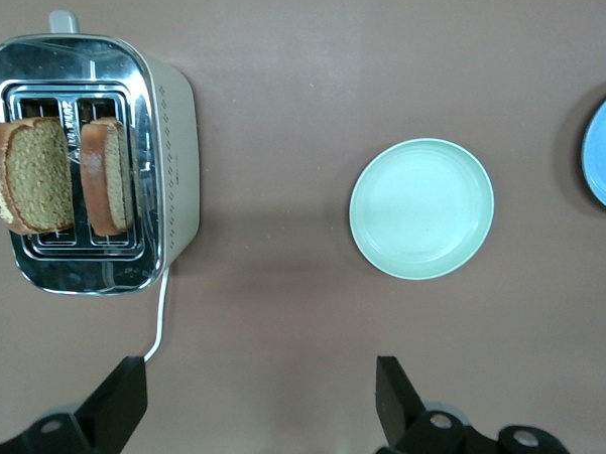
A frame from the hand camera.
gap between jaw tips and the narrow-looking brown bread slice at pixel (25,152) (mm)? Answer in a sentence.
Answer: The straight-line distance between the gripper tips and the narrow-looking brown bread slice at pixel (25,152) is 303 mm.
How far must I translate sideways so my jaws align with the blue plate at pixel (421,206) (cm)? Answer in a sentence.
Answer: To line the gripper up with the blue plate at pixel (421,206), it needs to move 19.9 cm right.
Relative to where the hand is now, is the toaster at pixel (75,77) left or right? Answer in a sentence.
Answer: To bring the tool in line with the toaster at pixel (75,77), nudge it left.
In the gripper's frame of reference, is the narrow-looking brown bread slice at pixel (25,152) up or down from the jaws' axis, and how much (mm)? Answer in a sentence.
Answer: The gripper's vertical error to the narrow-looking brown bread slice at pixel (25,152), expressed in its own frame, is 103 mm up.
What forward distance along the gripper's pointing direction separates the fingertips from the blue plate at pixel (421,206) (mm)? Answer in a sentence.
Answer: In the gripper's forward direction, the gap from the tips to the blue plate at pixel (421,206) measures 393 mm.
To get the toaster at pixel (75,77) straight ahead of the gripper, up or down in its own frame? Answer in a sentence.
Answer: To aim directly at the toaster at pixel (75,77), the end effector must shift, in its own frame, up.
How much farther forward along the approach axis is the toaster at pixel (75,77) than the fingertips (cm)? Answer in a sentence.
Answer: Along the tool axis, the toaster at pixel (75,77) sits beyond the tool tip by 19.5 cm.
